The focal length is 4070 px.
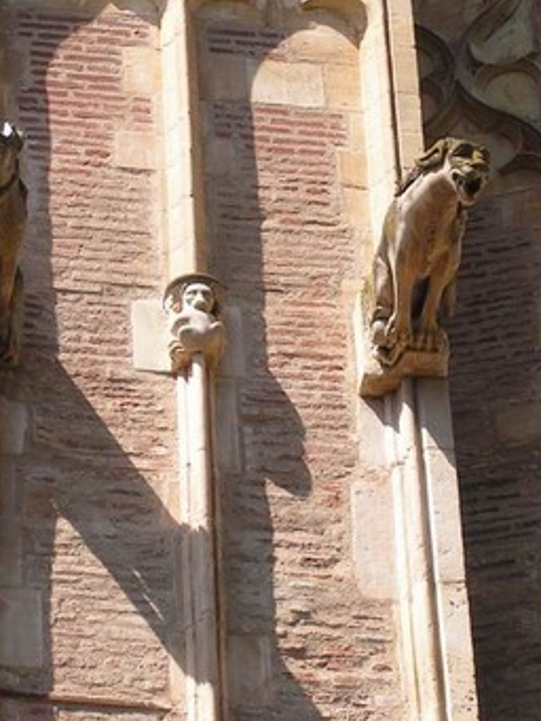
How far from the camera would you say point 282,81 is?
519 inches

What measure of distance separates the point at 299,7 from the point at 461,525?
1811mm

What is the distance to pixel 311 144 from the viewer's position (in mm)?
12994

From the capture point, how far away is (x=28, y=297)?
1231 centimetres

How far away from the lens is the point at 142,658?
11.6 m

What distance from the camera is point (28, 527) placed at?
38.6 ft

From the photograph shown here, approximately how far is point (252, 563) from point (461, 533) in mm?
949

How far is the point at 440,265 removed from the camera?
1229 centimetres

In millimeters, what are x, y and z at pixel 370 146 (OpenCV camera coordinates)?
(320, -681, 13005)

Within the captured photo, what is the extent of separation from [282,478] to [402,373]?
1.70 ft

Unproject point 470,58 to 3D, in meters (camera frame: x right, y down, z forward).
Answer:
(0.74, -1.12, 15.05)

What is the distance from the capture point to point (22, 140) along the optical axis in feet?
39.2

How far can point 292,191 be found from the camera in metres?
12.8

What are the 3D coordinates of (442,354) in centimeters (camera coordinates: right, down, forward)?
(52, -2, 1232)

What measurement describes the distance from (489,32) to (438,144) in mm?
3127

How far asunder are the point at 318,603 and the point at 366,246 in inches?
55.6

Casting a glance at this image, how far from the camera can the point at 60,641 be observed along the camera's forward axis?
37.8 feet

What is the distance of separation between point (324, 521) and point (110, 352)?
0.85 meters
